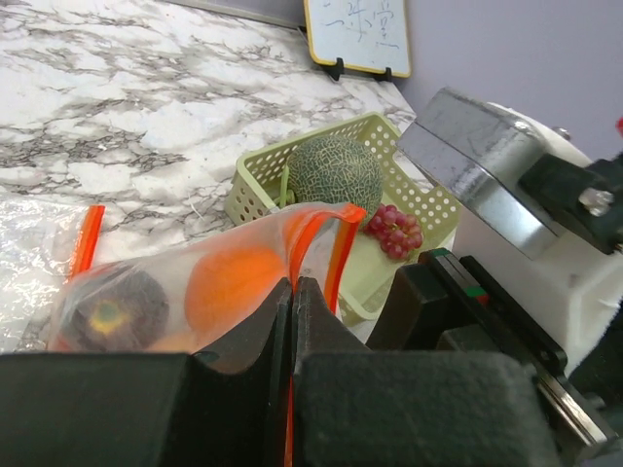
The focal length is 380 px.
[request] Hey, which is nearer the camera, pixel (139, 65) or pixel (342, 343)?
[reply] Between pixel (139, 65) and pixel (342, 343), the one that comes first in depth is pixel (342, 343).
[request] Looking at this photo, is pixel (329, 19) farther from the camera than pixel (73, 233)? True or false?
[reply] true
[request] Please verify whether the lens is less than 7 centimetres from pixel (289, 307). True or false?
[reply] false
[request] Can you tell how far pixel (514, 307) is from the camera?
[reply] Pixel (514, 307) appears at a camera distance of 12.9 centimetres.
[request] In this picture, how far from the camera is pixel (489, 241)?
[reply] In camera coordinates, pixel (489, 241) has a depth of 14.3 centimetres.
